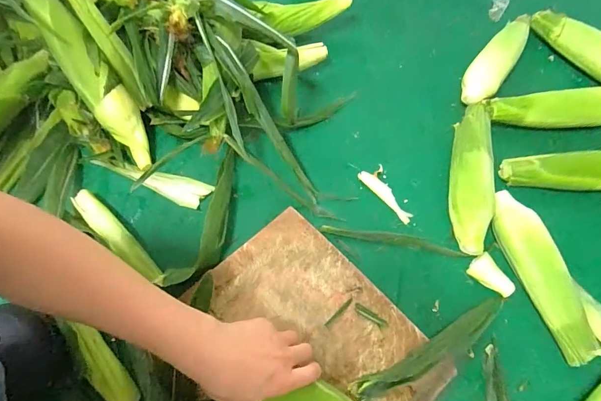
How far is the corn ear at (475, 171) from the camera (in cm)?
55.5
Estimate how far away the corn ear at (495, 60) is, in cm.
64.8
